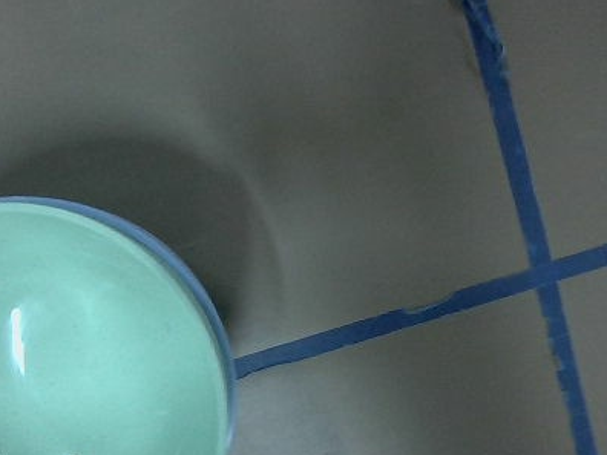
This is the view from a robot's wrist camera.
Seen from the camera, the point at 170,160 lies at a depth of 12.3 in.
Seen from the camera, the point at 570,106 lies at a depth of 12.4 in.
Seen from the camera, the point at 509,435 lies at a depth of 13.4 in.
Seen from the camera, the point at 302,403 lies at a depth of 13.2 in.
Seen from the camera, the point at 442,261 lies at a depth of 12.8 in.
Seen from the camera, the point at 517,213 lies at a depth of 12.7 in.
